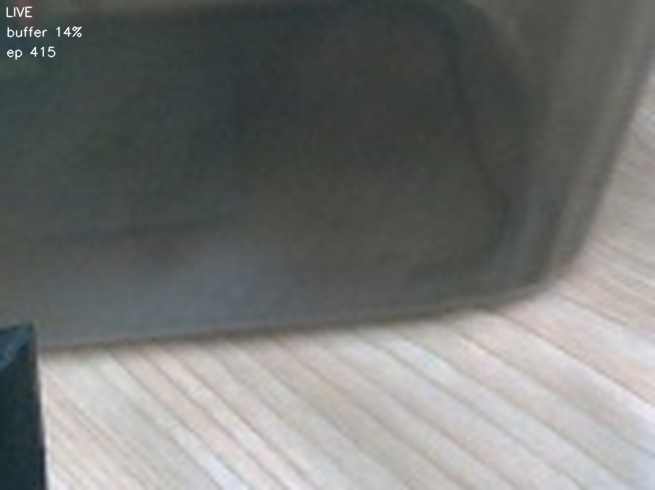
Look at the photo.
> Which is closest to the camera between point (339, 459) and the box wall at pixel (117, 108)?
box wall at pixel (117, 108)
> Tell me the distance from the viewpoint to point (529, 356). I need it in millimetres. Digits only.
170
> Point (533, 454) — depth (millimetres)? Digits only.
154
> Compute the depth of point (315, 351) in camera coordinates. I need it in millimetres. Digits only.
173
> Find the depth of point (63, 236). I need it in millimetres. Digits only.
149
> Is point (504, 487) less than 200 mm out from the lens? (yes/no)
Yes.
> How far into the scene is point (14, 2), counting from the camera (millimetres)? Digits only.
115
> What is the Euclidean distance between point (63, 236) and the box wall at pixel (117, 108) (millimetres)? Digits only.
30
